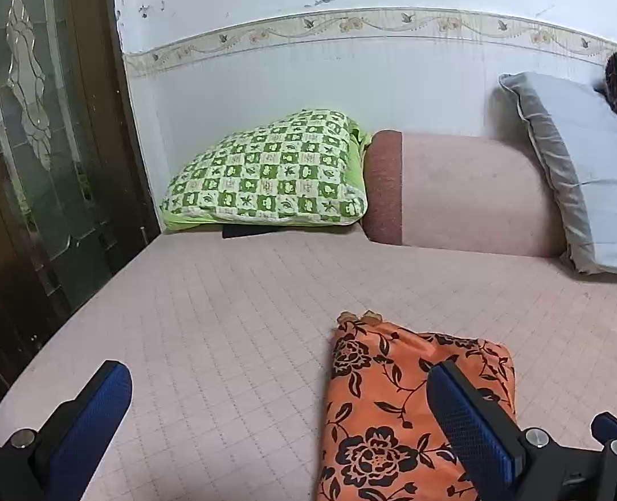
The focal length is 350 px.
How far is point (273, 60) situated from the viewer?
1.069 metres

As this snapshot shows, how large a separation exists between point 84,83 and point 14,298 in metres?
0.768

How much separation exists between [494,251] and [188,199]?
804 mm

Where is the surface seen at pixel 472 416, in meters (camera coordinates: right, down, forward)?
(0.047, 0.045, 0.083)

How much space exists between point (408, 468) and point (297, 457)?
0.463 feet

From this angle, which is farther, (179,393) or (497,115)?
(497,115)

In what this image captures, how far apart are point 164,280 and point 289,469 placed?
1.741ft

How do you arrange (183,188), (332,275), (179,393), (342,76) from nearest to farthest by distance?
(179,393) → (332,275) → (183,188) → (342,76)

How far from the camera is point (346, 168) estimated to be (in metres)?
0.870

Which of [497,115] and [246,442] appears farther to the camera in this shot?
[497,115]

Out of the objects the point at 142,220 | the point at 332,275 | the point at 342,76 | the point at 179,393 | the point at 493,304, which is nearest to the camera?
the point at 179,393

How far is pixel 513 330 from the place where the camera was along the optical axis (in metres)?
0.545

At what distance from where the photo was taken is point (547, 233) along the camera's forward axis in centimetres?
75.2

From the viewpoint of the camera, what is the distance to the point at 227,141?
39.94 inches

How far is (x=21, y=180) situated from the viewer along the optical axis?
78.4 centimetres

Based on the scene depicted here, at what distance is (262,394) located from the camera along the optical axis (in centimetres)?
46.8

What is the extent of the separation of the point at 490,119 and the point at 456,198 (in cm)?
40.5

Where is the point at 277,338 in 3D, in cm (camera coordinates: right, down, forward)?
(-5.0, 14.7, 57.2)

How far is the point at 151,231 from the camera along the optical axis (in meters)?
1.365

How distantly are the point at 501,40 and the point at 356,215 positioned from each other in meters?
0.772

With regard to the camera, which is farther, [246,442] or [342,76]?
[342,76]

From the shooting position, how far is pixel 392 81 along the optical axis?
1016mm

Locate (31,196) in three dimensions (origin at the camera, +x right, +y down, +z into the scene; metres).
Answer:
(-0.846, -0.176, 0.829)
